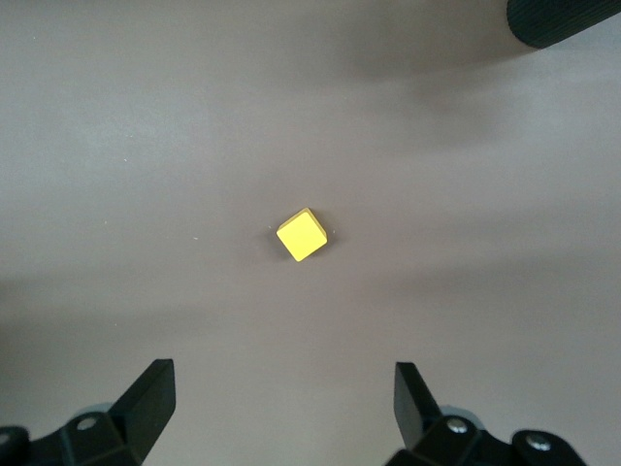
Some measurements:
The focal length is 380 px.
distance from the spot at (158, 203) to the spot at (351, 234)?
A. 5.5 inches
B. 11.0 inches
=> B. 11.0 inches
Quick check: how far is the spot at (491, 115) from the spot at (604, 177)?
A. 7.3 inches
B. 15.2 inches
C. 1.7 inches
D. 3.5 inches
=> A. 7.3 inches
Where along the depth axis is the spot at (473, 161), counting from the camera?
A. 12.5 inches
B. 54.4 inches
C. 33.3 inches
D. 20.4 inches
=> D. 20.4 inches
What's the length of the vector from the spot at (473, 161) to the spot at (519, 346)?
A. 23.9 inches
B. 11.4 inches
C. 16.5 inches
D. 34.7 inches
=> B. 11.4 inches
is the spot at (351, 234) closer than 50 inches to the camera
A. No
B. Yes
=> B. Yes
